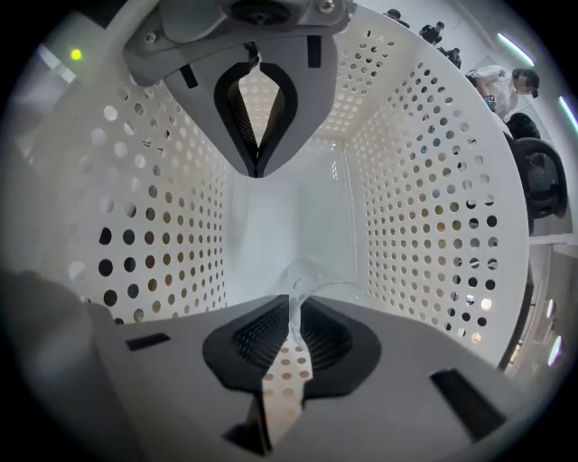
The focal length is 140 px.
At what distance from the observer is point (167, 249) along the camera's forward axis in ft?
0.34

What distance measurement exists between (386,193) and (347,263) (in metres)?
0.14

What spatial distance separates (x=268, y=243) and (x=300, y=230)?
0.06m

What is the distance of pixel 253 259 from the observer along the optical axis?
217 millimetres

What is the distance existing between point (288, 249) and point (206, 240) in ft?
0.42

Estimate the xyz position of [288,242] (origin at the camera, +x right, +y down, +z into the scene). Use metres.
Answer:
(-0.007, 0.024, 0.228)

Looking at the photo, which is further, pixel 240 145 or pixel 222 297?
pixel 222 297

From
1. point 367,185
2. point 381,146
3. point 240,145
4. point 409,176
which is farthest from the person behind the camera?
point 367,185

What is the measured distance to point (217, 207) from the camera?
0.20m

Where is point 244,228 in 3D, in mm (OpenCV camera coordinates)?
(-81, 1, 219)

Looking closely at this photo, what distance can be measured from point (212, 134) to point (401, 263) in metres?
0.24

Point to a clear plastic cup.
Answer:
(312, 283)

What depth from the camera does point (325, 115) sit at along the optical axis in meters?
0.06

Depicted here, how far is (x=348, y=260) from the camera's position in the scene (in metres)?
0.24

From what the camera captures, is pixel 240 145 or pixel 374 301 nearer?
pixel 240 145

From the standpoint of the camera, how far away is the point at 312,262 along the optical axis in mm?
231

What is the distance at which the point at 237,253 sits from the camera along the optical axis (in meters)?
0.21

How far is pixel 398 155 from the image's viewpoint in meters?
0.14
